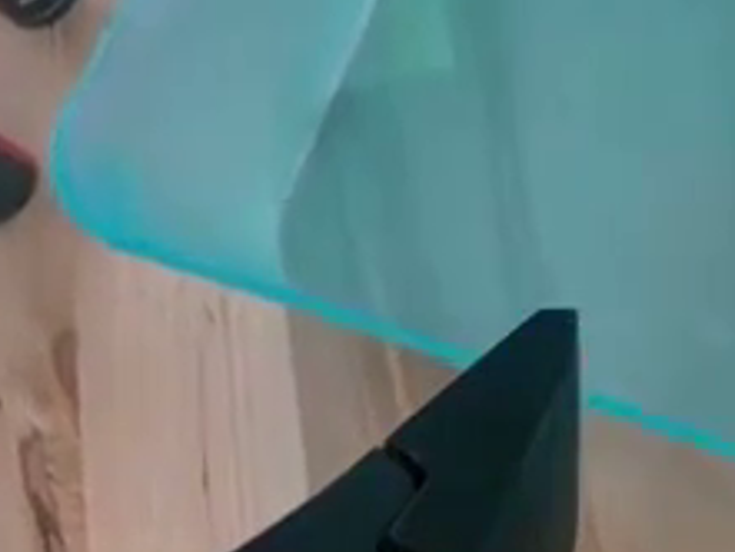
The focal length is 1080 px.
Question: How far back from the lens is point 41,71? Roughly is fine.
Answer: 10 in

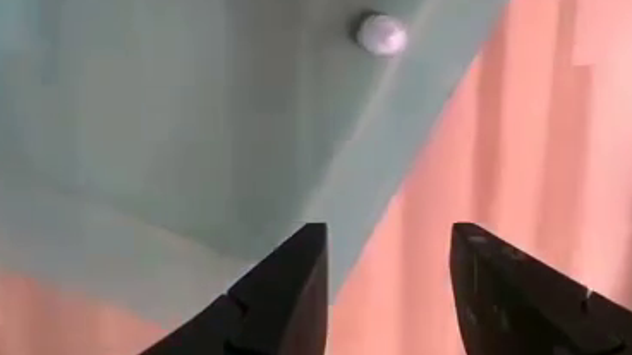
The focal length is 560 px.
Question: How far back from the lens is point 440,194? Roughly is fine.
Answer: 13 in

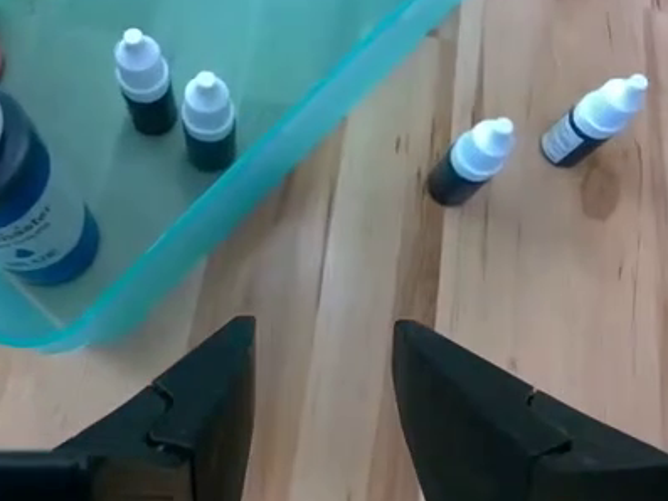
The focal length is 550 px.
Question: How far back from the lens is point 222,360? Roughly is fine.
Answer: 3 in

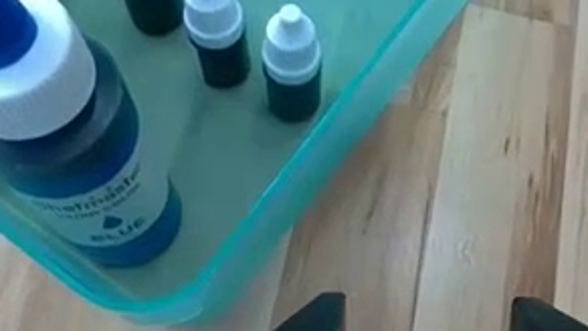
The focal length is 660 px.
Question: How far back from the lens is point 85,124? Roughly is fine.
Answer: 6 in

